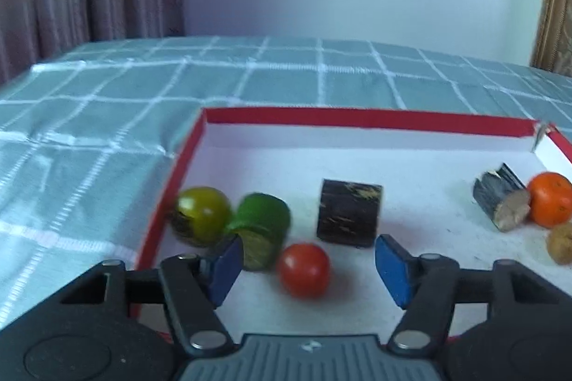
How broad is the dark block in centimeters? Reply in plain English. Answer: My estimate is 3.2 cm.
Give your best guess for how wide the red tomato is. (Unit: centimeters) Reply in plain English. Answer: About 2.6 cm.
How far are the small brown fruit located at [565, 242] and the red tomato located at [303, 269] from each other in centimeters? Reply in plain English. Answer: Roughly 16.7 cm in a straight line.
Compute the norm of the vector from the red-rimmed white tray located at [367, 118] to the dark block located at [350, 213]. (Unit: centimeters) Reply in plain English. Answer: Estimated: 11.8 cm.
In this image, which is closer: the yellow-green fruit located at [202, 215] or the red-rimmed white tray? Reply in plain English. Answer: The yellow-green fruit.
